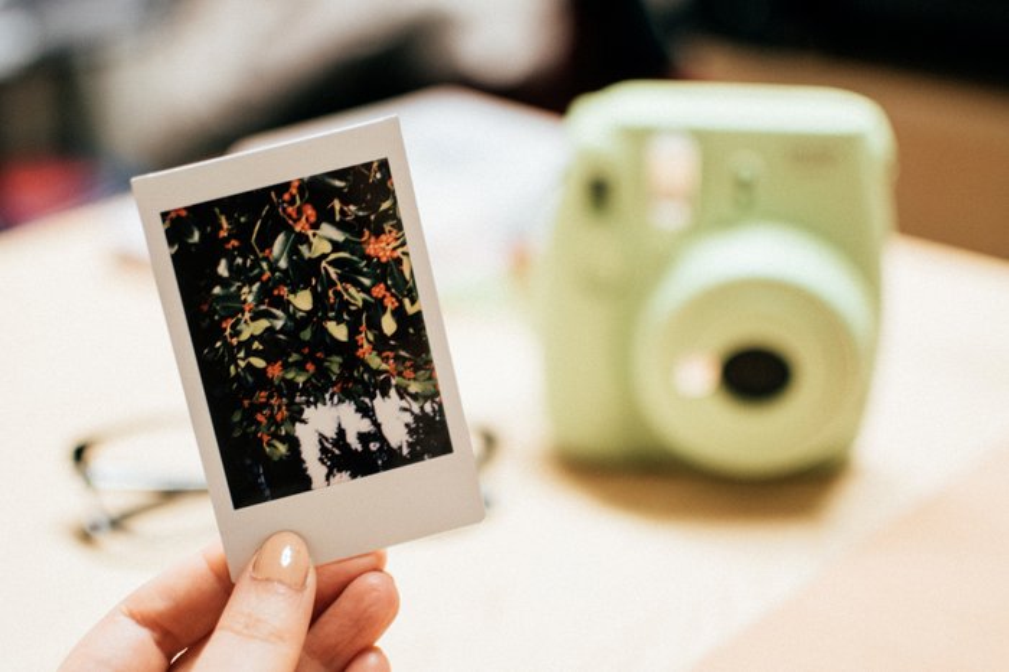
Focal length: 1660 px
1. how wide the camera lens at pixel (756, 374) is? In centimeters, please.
2.0 centimeters
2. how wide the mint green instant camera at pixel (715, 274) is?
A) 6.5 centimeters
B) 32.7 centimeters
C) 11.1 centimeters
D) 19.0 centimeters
C
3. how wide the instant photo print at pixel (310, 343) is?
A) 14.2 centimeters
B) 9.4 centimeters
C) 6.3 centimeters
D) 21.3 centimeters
C
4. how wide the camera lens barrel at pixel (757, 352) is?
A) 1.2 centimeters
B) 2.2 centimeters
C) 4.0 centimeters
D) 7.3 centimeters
D
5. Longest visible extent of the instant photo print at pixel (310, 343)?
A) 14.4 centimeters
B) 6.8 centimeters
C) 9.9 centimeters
C
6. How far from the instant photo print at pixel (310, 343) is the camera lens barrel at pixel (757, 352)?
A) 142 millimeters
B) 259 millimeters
A
